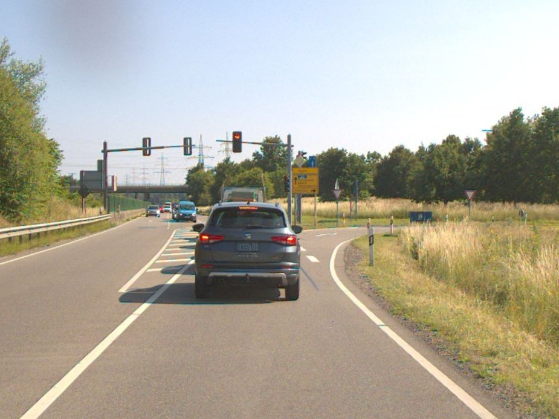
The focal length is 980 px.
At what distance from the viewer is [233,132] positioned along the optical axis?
6721 centimetres

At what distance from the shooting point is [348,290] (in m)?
18.6

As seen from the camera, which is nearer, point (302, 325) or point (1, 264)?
point (302, 325)

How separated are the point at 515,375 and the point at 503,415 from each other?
176 cm

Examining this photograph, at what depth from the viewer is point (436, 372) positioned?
30.3ft

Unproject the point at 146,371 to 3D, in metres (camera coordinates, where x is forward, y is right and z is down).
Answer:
(9.08, -1.24, 1.44)

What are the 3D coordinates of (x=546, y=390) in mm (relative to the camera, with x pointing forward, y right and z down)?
(8149, 2220, 1436)

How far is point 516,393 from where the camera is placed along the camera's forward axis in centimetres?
834

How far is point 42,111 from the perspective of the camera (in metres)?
46.0

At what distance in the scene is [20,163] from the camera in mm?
45647

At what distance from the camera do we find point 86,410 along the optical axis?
23.6ft

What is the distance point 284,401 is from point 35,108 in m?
44.5

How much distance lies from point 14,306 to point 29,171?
33.9m

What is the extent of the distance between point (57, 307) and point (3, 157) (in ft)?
107

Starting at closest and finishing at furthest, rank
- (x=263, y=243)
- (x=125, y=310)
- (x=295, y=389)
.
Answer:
(x=295, y=389)
(x=125, y=310)
(x=263, y=243)

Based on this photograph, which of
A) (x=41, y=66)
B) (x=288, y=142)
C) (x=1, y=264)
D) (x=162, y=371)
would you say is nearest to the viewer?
(x=162, y=371)

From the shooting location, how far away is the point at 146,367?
364 inches

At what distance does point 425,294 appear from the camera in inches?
688

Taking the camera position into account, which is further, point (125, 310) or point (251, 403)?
point (125, 310)

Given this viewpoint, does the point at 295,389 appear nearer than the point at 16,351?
Yes

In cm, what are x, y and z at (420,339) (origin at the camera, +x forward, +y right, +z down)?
(1164, 168, 148)

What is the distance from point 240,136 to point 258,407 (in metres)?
60.0

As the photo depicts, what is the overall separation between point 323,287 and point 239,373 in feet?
34.8
